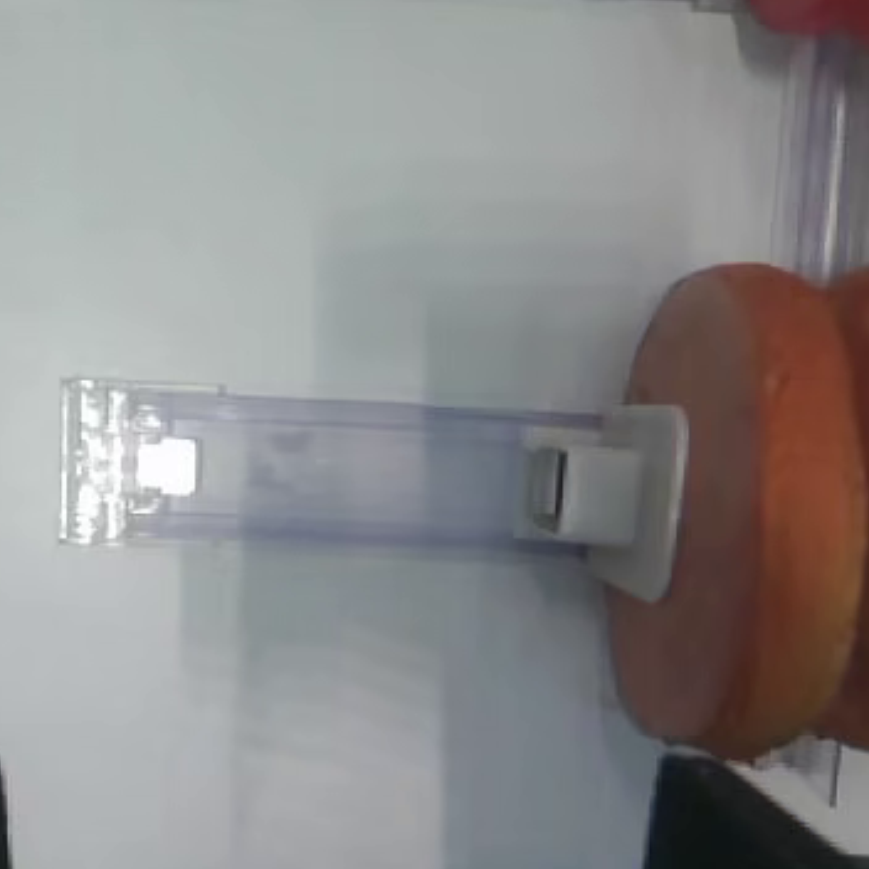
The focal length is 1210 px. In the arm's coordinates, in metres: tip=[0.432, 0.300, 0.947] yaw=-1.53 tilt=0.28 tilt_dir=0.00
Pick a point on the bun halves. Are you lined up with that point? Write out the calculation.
Bun halves: at (860, 541)
Going straight down, the gripper lands at: (308, 574)
Offset right in the picture ≈ 0.087 m
Offset up in the picture ≈ 0.018 m
Picture right, in the arm's axes = (cos(yaw), sin(yaw)) = (cos(-1.53), sin(-1.53)) = (0.041, -0.999)
Picture up, in the arm's axes = (-sin(yaw), cos(yaw)) = (0.999, 0.041)
Move = offset right · picture right + offset up · picture up = 0.087 · (0.041, -0.999) + 0.018 · (0.999, 0.041) = (0.022, -0.086) m
New position = tip + move = (0.432, 0.300) + (0.022, -0.086) = (0.454, 0.214) m
Distance to move = √(0.022² + (-0.086)²) = 0.089 m
Lined up (within 0.02 m)? 0.089 ≥ 0.02, so no
